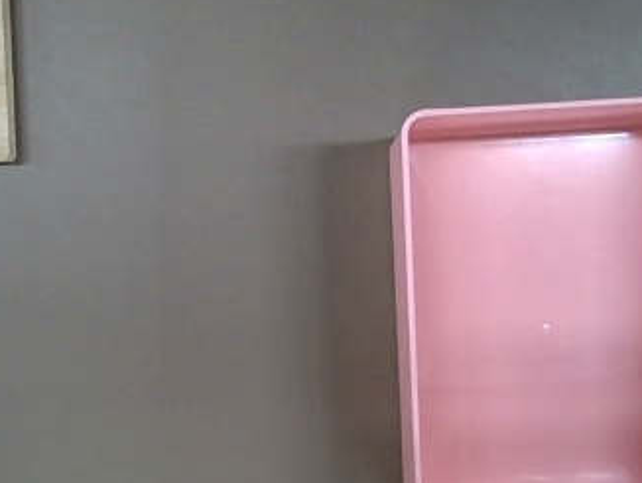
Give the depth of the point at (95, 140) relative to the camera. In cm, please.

I'd estimate 55.0 cm.

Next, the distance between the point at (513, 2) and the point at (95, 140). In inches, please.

It's about 12.5 in.

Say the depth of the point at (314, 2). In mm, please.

I'd estimate 556 mm.

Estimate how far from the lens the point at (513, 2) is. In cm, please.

The depth is 56.9 cm.

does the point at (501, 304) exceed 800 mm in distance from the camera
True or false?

false

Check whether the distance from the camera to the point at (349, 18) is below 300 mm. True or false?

false

